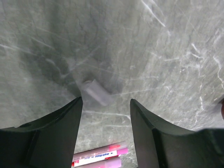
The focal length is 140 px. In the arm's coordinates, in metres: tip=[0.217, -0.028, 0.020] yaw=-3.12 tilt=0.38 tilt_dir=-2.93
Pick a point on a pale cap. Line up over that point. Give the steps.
Pale cap: at (96, 92)
Where the gripper would land: (102, 92)
Error right in the image ≈ -0.007 m
Error up in the image ≈ 0.002 m
Image right, in the arm's axes = (cos(yaw), sin(yaw)) = (cos(-3.12), sin(-3.12)) = (-1.000, -0.022)
Image up, in the arm's axes = (-sin(yaw), cos(yaw)) = (0.022, -1.000)
Move = error right * image right + error up * image up = -0.007 * (-1.000, -0.022) + 0.002 * (0.022, -1.000) = (0.007, -0.002) m
Goal = tip + move = (0.217, -0.028) + (0.007, -0.002) = (0.224, -0.030) m
Length of the move = sqrt(0.007^2 + (-0.002)^2) = 0.007 m
Lined up to begin with (within 0.02 m)? 0.007 < 0.02, so yes
